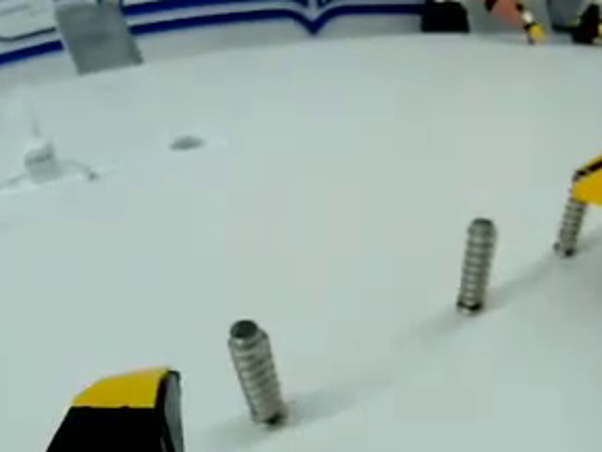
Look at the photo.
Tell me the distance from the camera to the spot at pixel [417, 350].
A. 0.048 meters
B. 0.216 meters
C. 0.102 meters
B
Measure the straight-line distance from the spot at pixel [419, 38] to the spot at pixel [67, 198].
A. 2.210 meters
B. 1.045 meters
B
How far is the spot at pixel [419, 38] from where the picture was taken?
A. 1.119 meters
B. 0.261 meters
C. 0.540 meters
A
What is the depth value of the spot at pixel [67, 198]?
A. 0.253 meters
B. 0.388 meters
B
